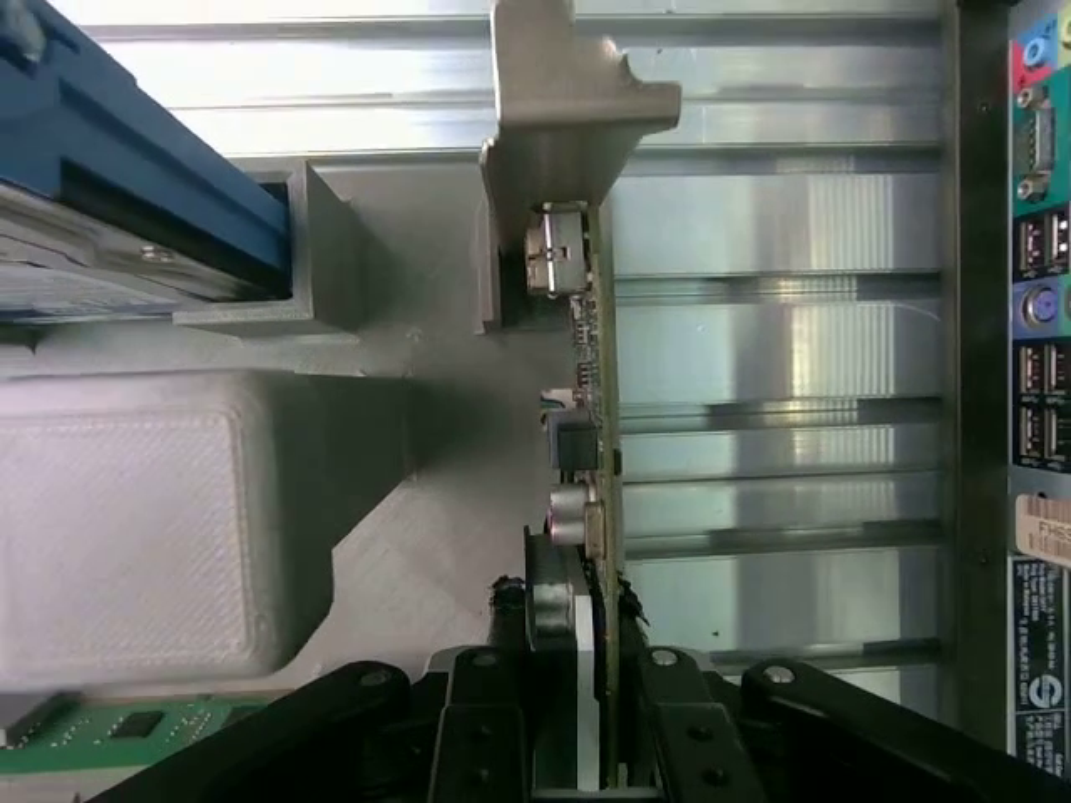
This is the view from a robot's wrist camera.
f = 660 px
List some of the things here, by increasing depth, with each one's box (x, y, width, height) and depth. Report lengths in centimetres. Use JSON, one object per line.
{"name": "white plastic box", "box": [0, 371, 405, 320], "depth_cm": 5.7}
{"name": "blue device", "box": [0, 0, 290, 298], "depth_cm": 8.1}
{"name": "green circuit board", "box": [0, 696, 269, 80], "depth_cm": 18.2}

